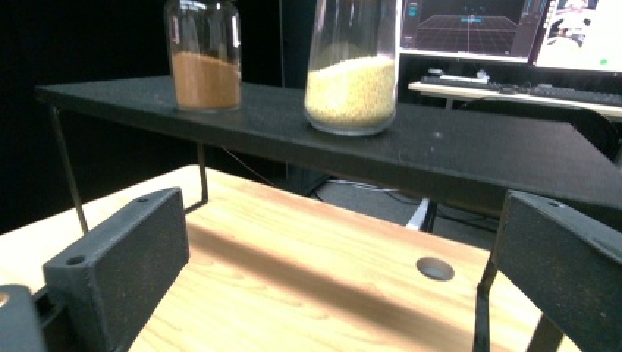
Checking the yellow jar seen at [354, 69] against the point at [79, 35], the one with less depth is the yellow jar seen at [354, 69].
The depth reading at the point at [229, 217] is 47.2cm.
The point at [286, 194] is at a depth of 56.0cm.
